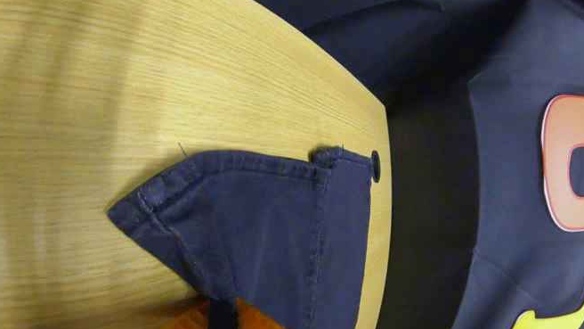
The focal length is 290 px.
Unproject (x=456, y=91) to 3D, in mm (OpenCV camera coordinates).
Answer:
(331, -166, 480)

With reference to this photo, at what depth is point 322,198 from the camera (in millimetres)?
269

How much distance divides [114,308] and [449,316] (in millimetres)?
583

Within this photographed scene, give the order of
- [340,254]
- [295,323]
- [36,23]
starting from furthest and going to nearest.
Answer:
[340,254]
[295,323]
[36,23]

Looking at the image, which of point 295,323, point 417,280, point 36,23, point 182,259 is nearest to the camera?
point 36,23

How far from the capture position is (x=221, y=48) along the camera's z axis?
0.181 meters

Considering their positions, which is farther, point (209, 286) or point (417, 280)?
point (417, 280)

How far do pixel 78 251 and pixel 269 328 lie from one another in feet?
0.316

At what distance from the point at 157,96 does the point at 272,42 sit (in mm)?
140

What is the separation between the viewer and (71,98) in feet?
0.322

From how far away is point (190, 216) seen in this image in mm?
143

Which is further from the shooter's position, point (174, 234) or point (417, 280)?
point (417, 280)

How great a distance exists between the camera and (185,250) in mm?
139

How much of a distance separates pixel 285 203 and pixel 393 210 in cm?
44.3

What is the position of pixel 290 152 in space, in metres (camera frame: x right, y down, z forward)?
(-0.001, -0.011, 0.244)

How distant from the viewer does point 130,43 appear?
124mm

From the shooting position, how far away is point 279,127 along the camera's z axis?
0.232 m

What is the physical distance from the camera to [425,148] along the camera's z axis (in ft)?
1.768

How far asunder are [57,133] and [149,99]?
0.054 metres

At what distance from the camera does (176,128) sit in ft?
0.486

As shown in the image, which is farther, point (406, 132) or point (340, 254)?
point (406, 132)

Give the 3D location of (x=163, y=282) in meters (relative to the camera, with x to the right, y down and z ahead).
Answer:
(-0.068, 0.073, 0.131)

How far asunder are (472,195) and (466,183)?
0.028 m
